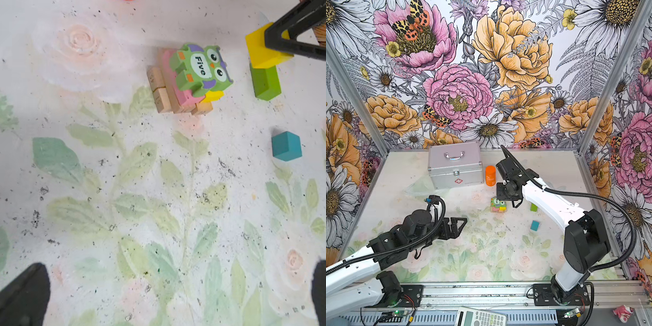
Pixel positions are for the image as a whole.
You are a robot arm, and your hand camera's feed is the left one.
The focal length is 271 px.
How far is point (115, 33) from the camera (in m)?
0.330
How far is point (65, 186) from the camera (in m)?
0.241
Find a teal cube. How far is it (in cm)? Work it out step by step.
Pixel: (286, 144)
Endpoints: (271, 146), (300, 143)
Size in the image = sqrt((300 - 271)^2 + (146 - 143)^2) = 29 px
Real size ≈ 4.1 cm
Depth = focal length * real size / size in the image = 271 * 4.1 / 29 = 38.3 cm
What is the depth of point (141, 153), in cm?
29.2
